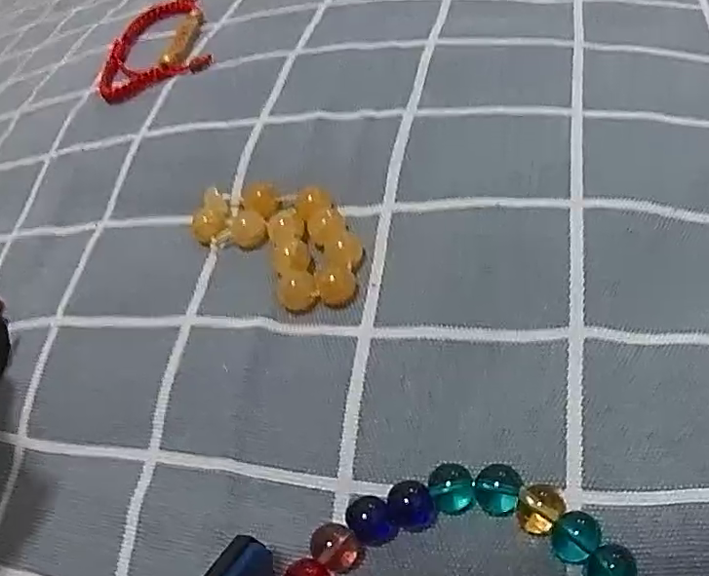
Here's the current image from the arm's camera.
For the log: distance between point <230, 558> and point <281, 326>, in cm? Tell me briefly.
The distance from point <230, 558> to point <281, 326> is 6.0 cm.

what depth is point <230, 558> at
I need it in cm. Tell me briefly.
Point <230, 558> lies at roughly 10.3 cm from the camera.

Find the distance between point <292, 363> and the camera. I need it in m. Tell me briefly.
The range from the camera to point <292, 363> is 0.141 m.

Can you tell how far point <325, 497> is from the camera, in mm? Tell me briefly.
Point <325, 497> lies at roughly 121 mm from the camera.

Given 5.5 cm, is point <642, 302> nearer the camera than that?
no

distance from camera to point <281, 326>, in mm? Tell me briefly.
The range from the camera to point <281, 326> is 147 mm.

